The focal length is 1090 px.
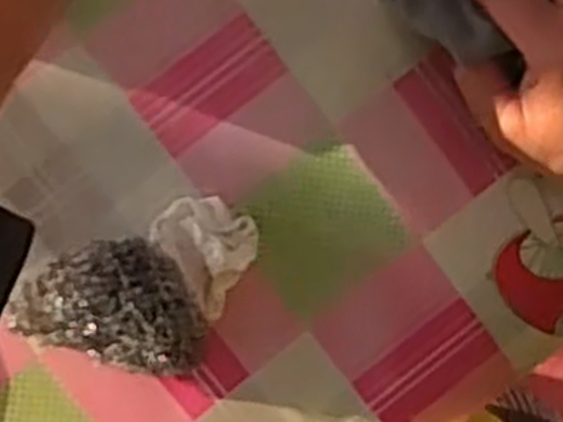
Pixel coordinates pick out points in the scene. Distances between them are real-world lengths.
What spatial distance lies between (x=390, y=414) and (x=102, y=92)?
0.203m

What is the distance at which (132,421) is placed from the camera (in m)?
0.497

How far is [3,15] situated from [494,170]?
0.770 ft

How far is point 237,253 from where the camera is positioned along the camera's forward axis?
1.598ft

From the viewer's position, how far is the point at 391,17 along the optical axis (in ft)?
1.686

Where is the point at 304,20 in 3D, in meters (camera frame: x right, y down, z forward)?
(0.011, -0.088, 0.514)

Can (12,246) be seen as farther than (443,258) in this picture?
No

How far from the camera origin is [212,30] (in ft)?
1.685

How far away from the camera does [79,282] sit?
1.557 feet

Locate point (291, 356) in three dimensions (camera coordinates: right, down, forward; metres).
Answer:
(0.005, 0.069, 0.513)

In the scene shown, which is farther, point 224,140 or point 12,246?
point 224,140

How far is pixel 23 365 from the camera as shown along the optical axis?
49.0 centimetres

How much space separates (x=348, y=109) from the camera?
51.5 centimetres

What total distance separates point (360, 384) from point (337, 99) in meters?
0.135

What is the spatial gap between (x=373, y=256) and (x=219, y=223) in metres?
0.074

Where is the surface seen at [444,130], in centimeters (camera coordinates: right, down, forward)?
(7.8, -3.8, 51.9)

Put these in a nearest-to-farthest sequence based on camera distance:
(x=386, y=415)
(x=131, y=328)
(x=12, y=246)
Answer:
(x=12, y=246) → (x=131, y=328) → (x=386, y=415)

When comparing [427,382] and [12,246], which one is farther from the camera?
[427,382]

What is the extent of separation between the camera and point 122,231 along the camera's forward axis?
1.672 ft

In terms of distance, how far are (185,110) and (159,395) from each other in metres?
0.131

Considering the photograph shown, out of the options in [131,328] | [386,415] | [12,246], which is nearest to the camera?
[12,246]

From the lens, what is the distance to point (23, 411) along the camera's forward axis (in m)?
0.490
